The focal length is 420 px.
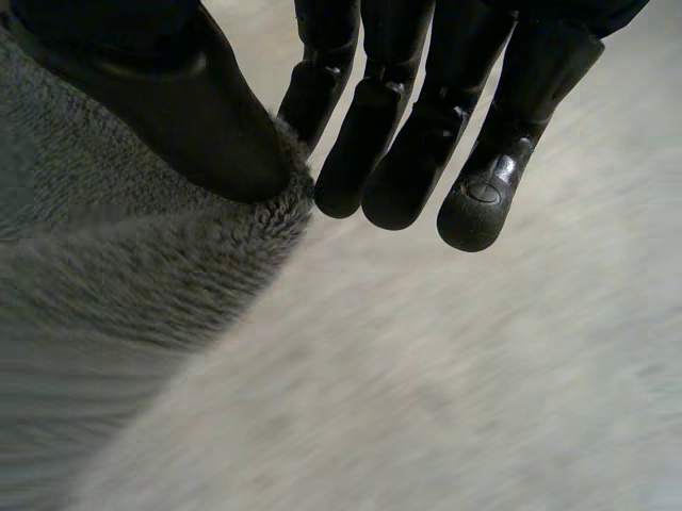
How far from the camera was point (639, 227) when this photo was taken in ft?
2.26

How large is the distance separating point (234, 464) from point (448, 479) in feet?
0.82

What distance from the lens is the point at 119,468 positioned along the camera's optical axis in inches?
17.94

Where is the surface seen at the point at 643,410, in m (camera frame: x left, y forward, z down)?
(-0.412, 0.560, 0.214)

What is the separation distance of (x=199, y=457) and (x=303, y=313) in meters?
0.20

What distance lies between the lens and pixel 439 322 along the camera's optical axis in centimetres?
57.6

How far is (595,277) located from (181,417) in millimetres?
615

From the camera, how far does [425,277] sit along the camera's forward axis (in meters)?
0.60

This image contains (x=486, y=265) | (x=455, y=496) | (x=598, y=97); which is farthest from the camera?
(x=598, y=97)

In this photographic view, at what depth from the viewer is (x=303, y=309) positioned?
1.832ft

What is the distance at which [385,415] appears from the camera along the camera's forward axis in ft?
1.69

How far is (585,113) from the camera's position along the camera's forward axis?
2.573 feet

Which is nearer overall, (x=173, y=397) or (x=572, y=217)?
(x=173, y=397)

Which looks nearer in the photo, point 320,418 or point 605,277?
point 320,418

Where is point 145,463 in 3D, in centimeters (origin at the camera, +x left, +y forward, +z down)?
(21.2, 46.1, 23.5)

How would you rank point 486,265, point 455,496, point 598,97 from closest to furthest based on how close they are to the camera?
1. point 455,496
2. point 486,265
3. point 598,97

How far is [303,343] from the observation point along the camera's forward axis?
54.0 cm

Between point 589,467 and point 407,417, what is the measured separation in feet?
0.78

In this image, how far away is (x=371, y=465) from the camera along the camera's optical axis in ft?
1.61

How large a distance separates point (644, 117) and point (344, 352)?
2.439 feet

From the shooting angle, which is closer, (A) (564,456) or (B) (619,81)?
(A) (564,456)

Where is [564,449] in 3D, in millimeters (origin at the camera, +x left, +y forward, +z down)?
(-287, 525, 250)

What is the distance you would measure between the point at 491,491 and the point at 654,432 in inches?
9.67
